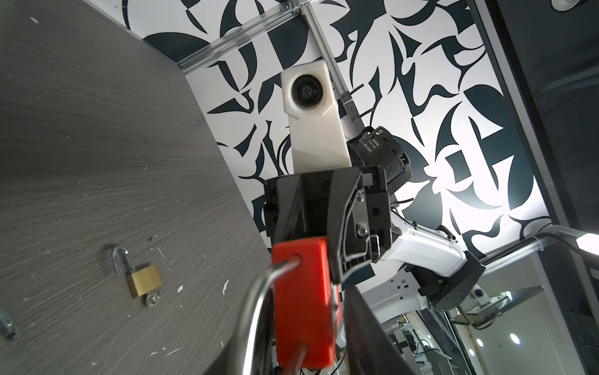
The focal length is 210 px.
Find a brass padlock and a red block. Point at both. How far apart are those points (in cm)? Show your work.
Brass padlock: at (144, 276), depth ≈ 25.9 cm
Red block: at (301, 302), depth ≈ 7.7 cm
Gap across the image ≈ 21.2 cm
Depth gap = 25.9 − 7.7 = 18.2 cm
Total distance = √(gap across the image² + depth gap²) = √(21.2² + 18.2²) = 27.9 cm
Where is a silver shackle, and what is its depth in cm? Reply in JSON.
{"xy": [259, 298], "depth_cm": 6.7}
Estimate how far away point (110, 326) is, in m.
0.214
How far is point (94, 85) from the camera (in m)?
0.320
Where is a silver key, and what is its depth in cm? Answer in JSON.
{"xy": [152, 298], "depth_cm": 26.3}
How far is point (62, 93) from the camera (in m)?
0.268
